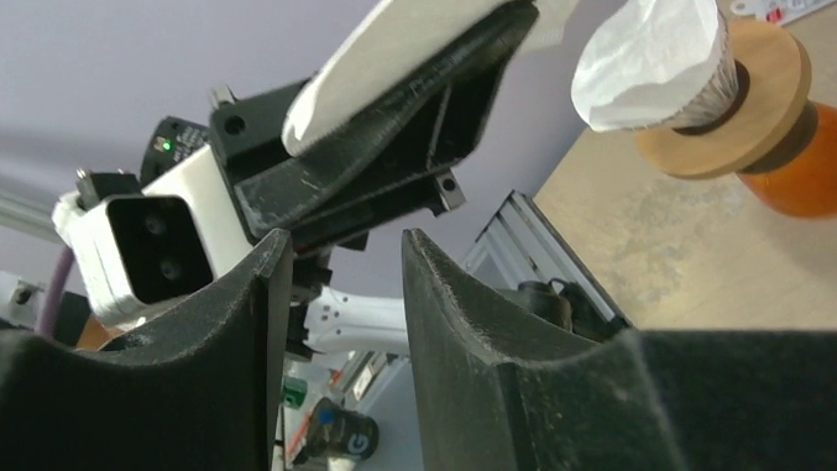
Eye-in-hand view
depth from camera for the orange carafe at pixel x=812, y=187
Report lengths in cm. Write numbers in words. thirty-nine centimetres
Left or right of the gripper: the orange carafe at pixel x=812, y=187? right
